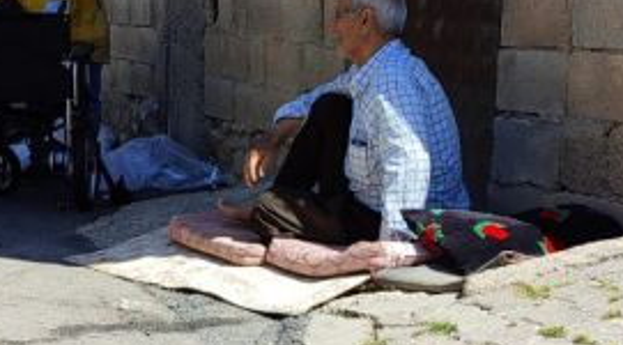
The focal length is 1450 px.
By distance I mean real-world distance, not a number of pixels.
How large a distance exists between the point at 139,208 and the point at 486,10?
230 centimetres

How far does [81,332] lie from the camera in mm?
5069

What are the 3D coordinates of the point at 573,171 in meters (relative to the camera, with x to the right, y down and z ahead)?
(1.02, 0.00, 5.84)

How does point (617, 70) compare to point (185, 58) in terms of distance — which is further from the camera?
point (185, 58)

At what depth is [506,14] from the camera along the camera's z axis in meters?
6.20

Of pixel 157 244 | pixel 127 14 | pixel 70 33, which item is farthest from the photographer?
pixel 127 14

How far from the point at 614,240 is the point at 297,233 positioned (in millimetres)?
1296

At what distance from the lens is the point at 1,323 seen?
17.0 ft

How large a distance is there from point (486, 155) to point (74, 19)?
9.70 ft

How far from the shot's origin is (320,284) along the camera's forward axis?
5495 millimetres

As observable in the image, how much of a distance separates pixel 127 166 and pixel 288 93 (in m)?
1.12

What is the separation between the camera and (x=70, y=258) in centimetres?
644

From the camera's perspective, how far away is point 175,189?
822 centimetres

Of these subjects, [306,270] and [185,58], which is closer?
[306,270]

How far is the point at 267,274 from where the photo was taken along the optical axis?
5696 millimetres

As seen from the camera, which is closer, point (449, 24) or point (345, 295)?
point (345, 295)

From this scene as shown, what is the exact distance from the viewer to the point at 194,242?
6.19m

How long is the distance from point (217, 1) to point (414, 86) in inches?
139

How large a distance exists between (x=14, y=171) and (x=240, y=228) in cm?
253

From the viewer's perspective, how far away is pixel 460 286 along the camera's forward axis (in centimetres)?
508

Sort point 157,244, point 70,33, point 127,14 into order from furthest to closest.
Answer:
point 127,14 > point 70,33 > point 157,244

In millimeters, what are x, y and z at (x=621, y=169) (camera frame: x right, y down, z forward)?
(1155, -10, 5620)

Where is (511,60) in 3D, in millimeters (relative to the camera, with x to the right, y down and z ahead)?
(818, -458, 6151)
